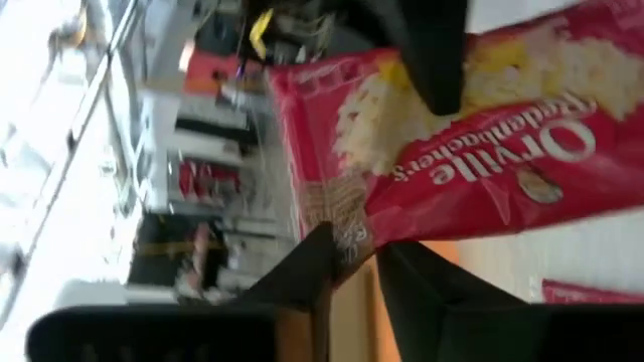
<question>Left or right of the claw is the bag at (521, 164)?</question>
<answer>right</answer>
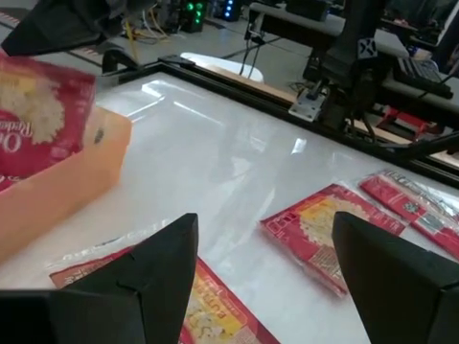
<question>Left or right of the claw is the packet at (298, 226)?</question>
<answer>right</answer>
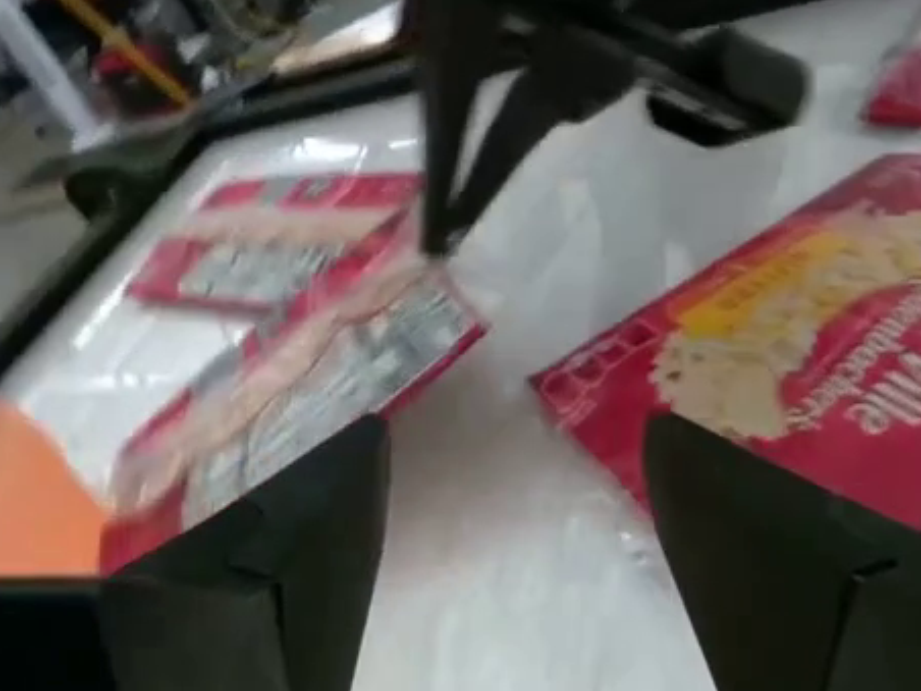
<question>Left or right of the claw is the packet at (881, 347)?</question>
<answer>right</answer>
